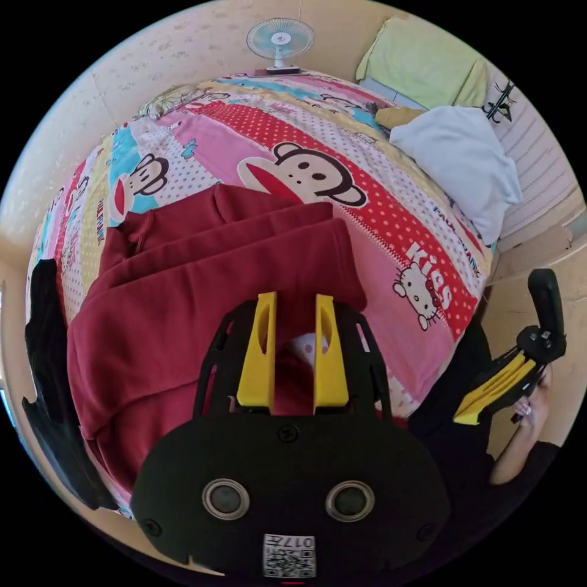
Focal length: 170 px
pixel (326, 205) distance from viewpoint (cm) ... 19
distance camera to pixel (195, 431) (cm) ... 4
which nearer pixel (349, 225) vs pixel (161, 258) ... pixel (161, 258)
measured depth of pixel (184, 235) (cm) ... 17
pixel (383, 230) depth estimate (cm) ... 20
pixel (391, 241) depth (cm) ... 19
